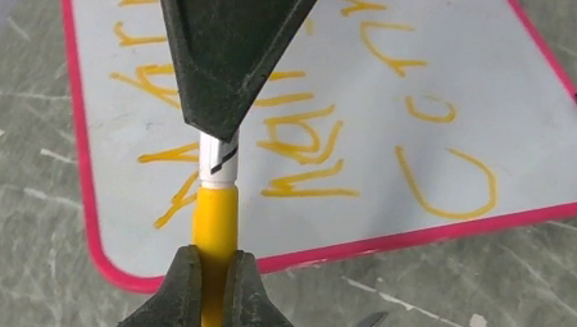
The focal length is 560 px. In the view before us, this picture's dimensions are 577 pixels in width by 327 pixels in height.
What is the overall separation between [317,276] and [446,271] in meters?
0.08

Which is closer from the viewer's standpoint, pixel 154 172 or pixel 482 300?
pixel 154 172

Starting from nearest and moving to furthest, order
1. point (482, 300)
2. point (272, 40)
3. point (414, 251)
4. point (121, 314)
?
point (272, 40) → point (482, 300) → point (414, 251) → point (121, 314)

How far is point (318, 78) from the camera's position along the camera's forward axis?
304mm

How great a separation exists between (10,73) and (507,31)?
48.8cm

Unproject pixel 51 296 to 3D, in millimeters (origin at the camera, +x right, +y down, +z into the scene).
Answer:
(-200, 112, 446)

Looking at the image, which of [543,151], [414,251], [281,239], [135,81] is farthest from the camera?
[414,251]

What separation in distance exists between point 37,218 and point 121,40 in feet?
0.86

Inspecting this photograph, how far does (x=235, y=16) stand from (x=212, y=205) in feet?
0.16

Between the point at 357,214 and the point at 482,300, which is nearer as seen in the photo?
the point at 357,214

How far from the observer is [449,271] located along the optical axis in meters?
0.35

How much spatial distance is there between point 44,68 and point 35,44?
0.04 meters

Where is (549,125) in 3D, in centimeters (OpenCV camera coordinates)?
(14.2, -2.1, 31.6)

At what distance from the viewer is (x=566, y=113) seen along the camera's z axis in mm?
323

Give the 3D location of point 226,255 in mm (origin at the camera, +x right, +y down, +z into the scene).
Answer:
(-16, 24, 142)

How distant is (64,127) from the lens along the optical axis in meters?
0.52

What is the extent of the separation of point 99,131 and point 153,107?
0.097ft

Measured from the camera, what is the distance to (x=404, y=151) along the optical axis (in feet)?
0.94

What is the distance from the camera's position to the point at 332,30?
12.92 inches

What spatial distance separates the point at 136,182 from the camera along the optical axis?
0.25 metres

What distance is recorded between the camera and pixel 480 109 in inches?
12.33

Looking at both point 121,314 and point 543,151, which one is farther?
point 121,314

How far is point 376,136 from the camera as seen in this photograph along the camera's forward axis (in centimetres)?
28.9
